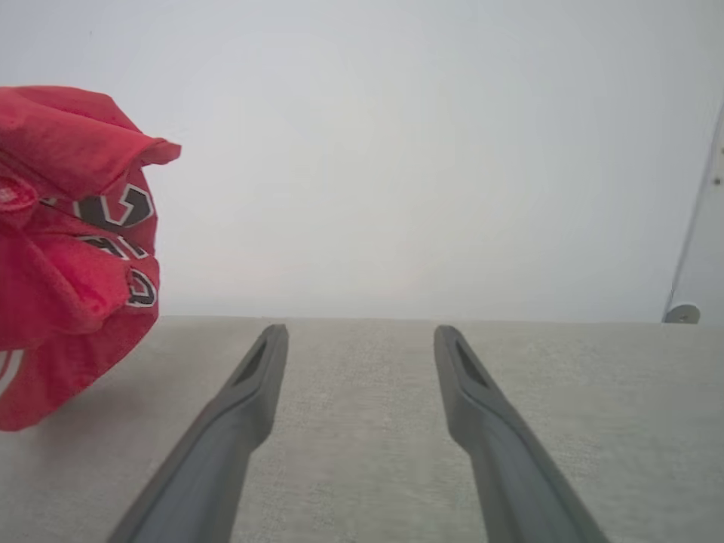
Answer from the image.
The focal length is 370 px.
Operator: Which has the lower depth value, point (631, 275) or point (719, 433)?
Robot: Point (719, 433)
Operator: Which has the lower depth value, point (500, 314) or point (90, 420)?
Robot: Point (90, 420)
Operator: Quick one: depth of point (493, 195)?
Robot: Approx. 46.0 centimetres
